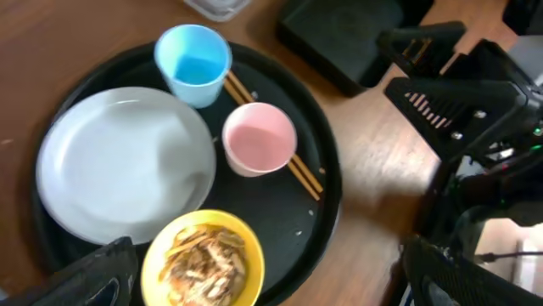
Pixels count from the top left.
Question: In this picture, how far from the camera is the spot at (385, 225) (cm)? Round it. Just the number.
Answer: 39

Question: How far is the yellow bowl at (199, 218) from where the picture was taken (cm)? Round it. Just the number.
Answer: 31

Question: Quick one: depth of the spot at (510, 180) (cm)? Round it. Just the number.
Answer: 31

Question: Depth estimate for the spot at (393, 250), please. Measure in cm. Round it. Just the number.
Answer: 38

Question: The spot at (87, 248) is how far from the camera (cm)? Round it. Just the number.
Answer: 30

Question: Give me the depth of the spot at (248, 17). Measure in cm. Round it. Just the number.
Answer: 43

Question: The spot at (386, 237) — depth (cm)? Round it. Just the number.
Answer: 38

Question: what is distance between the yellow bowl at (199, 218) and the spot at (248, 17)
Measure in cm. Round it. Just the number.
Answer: 32

